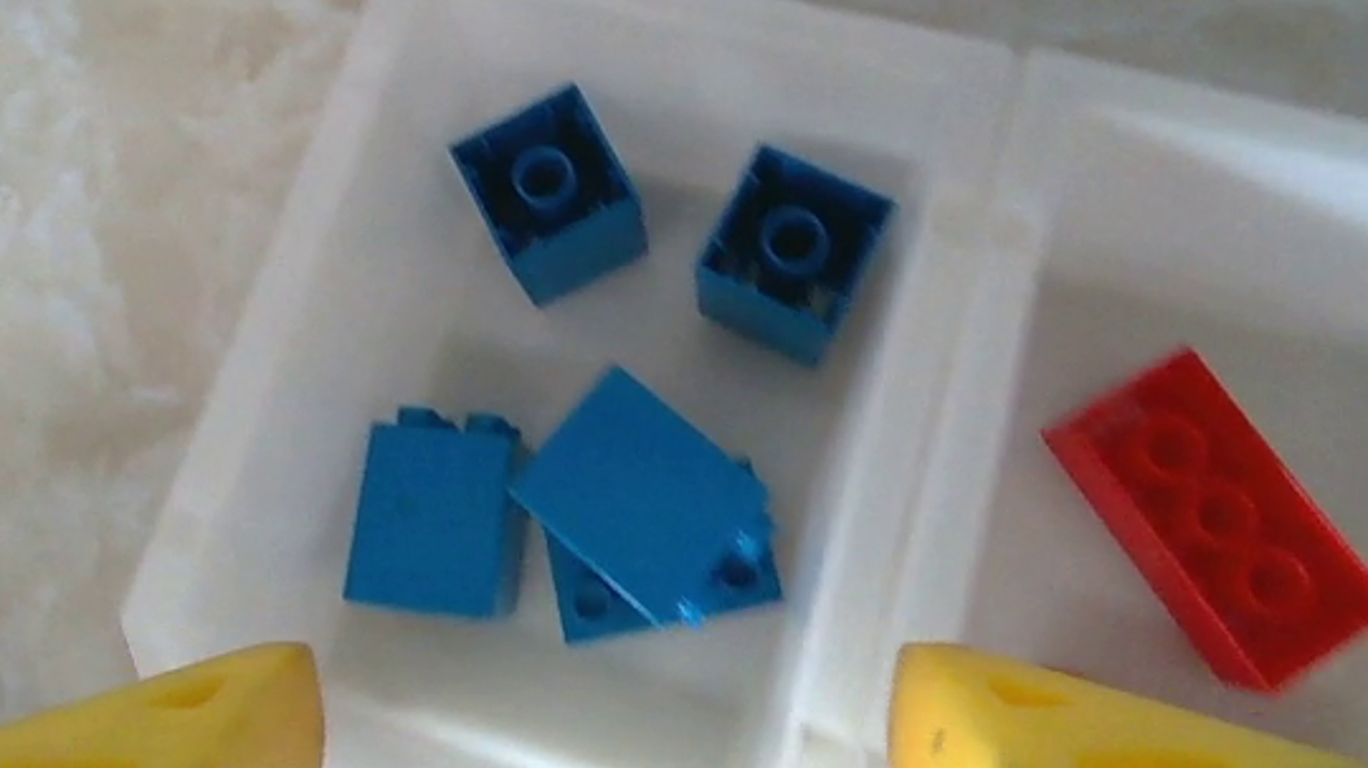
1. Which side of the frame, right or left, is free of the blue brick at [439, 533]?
right
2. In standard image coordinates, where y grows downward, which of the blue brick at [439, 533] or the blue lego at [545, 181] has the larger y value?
the blue brick
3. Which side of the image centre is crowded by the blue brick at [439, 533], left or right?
left
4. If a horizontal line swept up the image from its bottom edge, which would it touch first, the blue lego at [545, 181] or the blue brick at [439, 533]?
the blue brick
